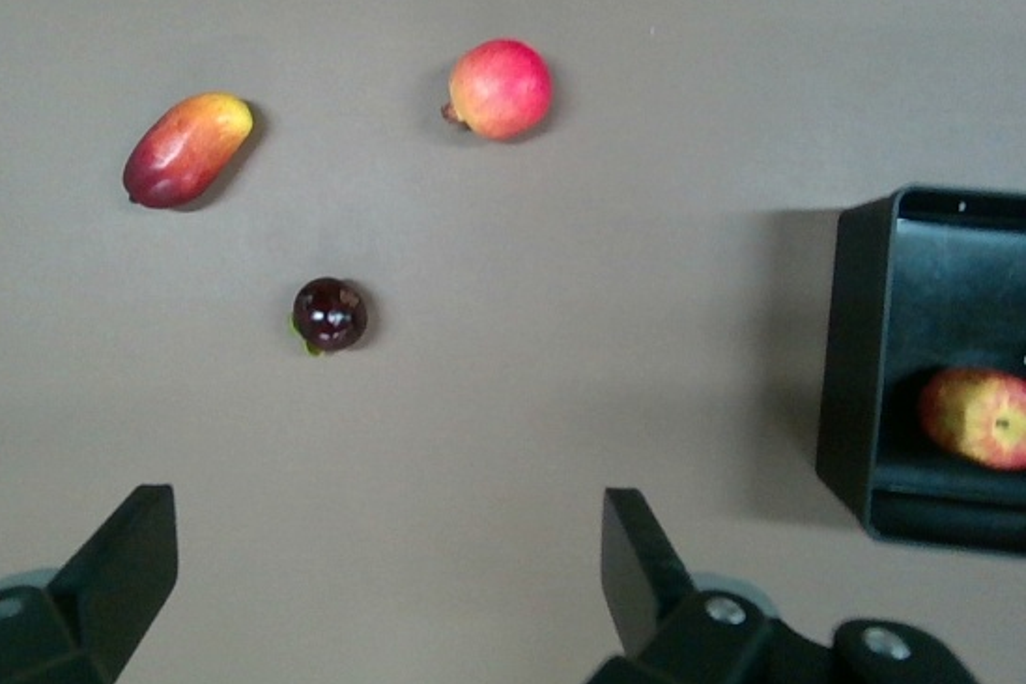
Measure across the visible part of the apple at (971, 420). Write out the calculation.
Real size ≈ 6.4 cm
Edges: (971, 369), (971, 458)
Size in pixels = 458 - 369 = 89 px
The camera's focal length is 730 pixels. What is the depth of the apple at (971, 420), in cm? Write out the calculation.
Distance from the camera = focal length × real size / size in pixels = 730 × 6.4 / 89 = 52.5 cm
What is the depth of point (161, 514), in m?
0.143
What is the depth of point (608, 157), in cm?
59.8
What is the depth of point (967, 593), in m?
0.571
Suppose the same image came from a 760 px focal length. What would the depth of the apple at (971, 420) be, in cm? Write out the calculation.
Distance from the camera = focal length × real size / size in pixels = 760 × 6.4 / 89 = 54.7 cm
